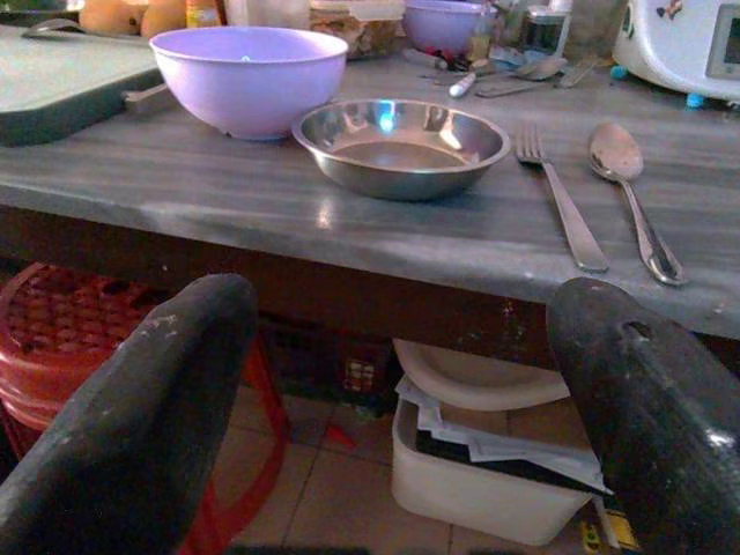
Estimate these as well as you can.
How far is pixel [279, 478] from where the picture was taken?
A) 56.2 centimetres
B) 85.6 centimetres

B)

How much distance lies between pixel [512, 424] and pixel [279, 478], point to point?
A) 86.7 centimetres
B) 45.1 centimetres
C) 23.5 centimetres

B)

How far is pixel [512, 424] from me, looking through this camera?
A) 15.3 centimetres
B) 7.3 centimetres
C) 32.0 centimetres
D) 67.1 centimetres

D)

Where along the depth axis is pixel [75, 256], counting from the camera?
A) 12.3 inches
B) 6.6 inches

A)

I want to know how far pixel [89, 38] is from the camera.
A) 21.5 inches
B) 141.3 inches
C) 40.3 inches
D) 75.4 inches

A)

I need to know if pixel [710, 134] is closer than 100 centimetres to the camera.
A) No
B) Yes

B)

